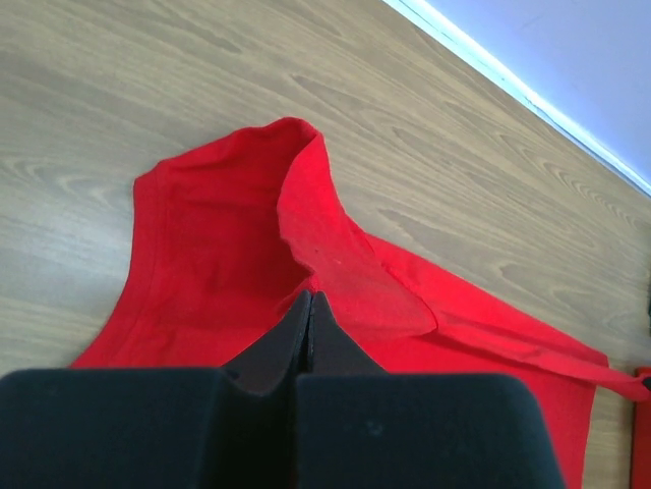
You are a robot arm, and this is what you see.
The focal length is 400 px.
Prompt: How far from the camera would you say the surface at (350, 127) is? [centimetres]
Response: 41

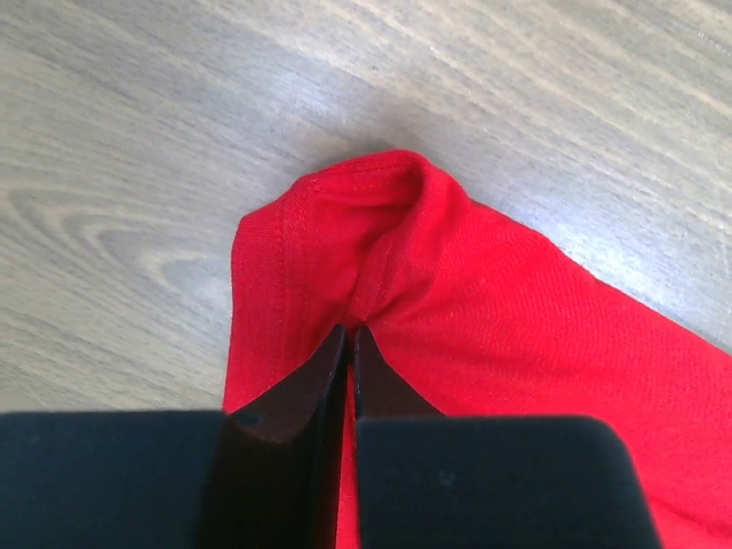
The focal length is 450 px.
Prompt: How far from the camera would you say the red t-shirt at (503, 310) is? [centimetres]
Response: 15

